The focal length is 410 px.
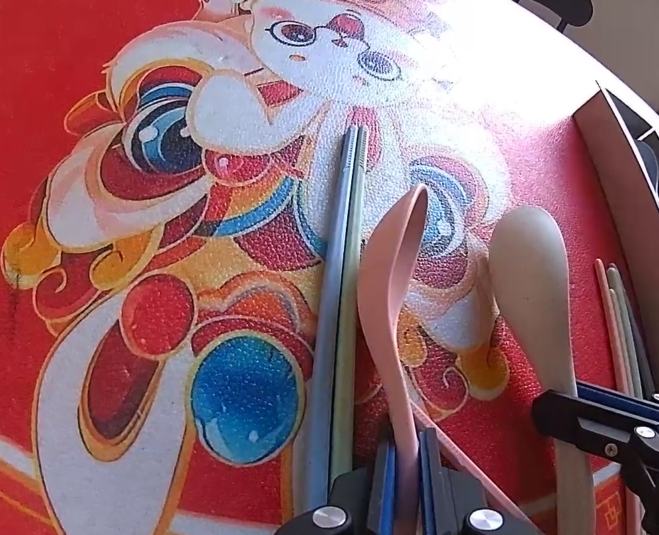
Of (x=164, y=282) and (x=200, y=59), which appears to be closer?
(x=164, y=282)

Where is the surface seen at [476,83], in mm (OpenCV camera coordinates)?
(93, -129, 250)

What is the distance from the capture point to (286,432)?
11.7cm

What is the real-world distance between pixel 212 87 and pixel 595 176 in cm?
26.4

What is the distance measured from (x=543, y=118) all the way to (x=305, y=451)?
28.1 centimetres

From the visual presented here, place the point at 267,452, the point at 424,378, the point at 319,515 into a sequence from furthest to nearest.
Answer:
the point at 424,378 > the point at 267,452 > the point at 319,515

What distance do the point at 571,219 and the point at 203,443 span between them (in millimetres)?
227

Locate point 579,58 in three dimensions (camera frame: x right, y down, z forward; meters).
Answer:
(0.290, -0.279, 0.400)

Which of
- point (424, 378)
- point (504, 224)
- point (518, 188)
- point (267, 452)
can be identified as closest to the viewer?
point (267, 452)

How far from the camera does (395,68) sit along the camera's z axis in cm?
22.3

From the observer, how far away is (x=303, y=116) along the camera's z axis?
0.588ft

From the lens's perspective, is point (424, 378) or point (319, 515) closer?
point (319, 515)

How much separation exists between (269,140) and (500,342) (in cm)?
12.7

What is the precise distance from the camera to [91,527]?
85mm

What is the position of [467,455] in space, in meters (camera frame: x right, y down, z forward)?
(0.048, 0.066, 0.129)

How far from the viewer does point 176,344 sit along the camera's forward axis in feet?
0.390

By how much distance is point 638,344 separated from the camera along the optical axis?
0.183 metres

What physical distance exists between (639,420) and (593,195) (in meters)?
0.190

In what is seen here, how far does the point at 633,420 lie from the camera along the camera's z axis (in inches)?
4.21

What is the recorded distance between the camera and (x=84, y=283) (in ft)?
0.385

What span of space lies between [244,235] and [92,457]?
0.087 metres

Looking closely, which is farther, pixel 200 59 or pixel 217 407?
pixel 200 59

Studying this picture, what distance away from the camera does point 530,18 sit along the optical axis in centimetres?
39.9
